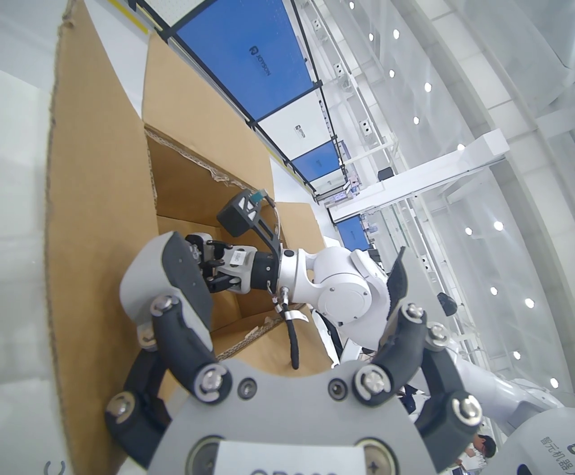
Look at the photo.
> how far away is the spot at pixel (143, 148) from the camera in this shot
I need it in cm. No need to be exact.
19 centimeters
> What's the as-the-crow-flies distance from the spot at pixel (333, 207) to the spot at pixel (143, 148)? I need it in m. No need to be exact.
6.38 meters
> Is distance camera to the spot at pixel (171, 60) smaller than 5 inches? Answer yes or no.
No
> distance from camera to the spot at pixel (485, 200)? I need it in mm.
4709 millimeters
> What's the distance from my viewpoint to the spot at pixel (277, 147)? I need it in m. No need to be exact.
3.65 meters
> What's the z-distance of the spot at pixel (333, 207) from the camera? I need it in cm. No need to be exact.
637 centimeters
